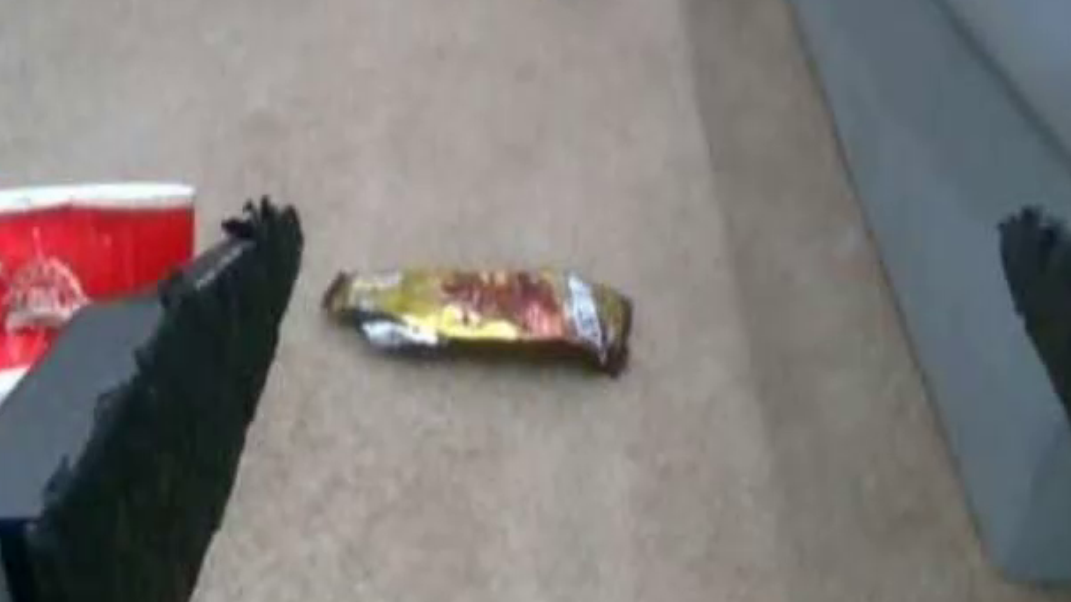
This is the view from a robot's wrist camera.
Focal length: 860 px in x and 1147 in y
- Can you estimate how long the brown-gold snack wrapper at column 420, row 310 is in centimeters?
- Around 20.4 centimeters
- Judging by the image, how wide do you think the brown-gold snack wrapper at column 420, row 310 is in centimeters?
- Around 4.6 centimeters
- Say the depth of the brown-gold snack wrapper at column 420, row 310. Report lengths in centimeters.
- Around 55.0 centimeters
